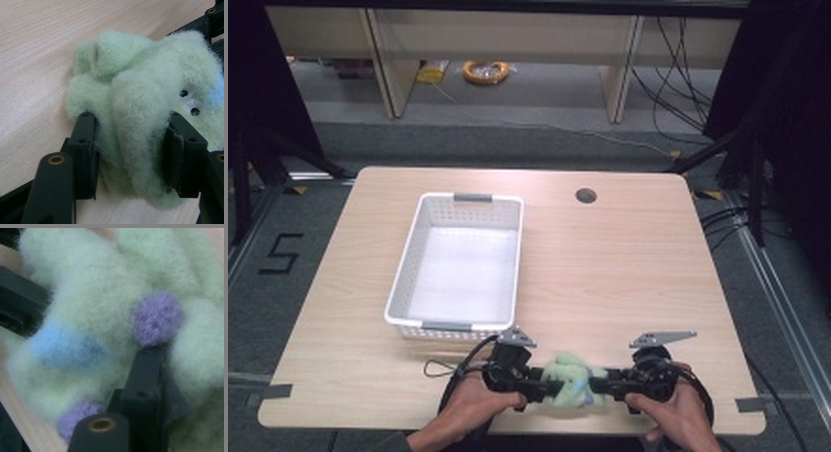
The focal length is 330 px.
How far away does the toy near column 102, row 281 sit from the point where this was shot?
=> ~10.8 centimeters
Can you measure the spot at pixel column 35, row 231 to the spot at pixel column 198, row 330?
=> ~6.8 centimeters
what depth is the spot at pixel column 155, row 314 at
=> ~8.8 centimeters
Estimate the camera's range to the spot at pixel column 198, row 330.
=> ~8.5 centimeters
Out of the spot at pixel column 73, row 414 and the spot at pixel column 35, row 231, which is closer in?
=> The spot at pixel column 73, row 414
